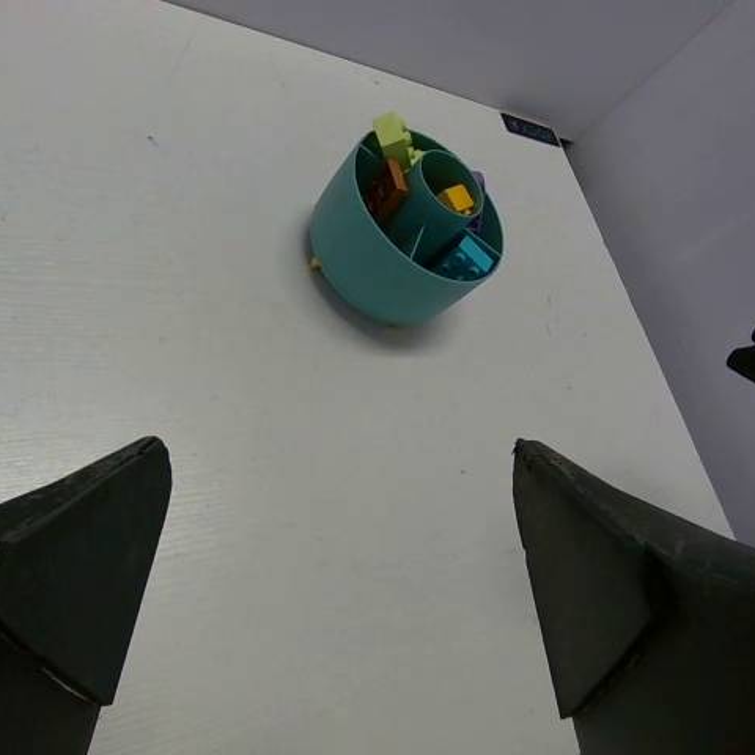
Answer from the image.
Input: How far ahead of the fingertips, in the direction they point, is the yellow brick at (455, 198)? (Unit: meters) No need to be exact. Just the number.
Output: 0.33
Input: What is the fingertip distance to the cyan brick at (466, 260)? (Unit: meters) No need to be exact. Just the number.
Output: 0.38
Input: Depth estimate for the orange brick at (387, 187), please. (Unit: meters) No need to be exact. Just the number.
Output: 0.47
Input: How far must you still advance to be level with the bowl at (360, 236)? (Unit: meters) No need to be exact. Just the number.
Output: 0.30
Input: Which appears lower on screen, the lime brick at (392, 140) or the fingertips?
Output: the fingertips
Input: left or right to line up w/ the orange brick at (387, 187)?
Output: right
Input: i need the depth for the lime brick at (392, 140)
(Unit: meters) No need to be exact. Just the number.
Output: 0.47
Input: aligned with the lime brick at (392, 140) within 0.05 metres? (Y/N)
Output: N
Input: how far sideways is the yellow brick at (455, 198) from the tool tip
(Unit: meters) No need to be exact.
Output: right: 0.08
